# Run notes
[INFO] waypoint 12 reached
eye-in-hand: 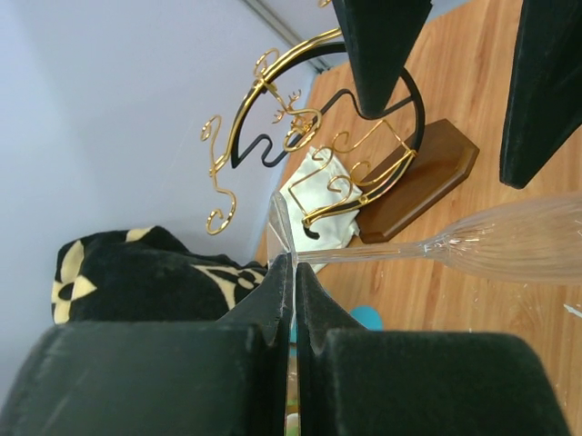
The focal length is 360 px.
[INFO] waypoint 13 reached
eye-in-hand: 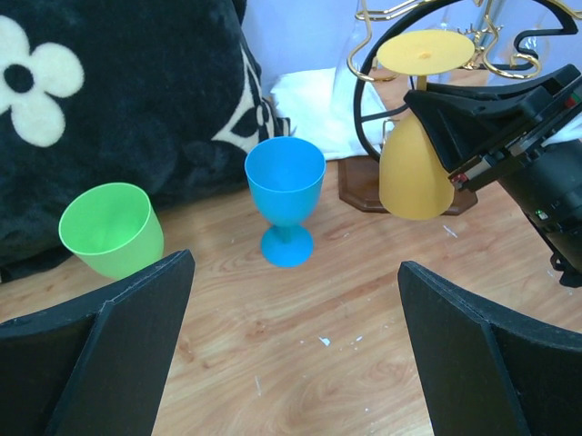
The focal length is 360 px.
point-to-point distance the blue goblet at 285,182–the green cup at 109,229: 8.1 inches.
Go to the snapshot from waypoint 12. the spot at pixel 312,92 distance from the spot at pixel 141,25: 16.5 inches.
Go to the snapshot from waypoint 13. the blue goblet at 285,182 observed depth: 17.1 inches.
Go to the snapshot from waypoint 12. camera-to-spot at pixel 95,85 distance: 25.3 inches.
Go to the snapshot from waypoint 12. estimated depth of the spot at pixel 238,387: 1.4 inches.
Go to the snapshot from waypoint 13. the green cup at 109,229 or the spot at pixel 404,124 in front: The spot at pixel 404,124.
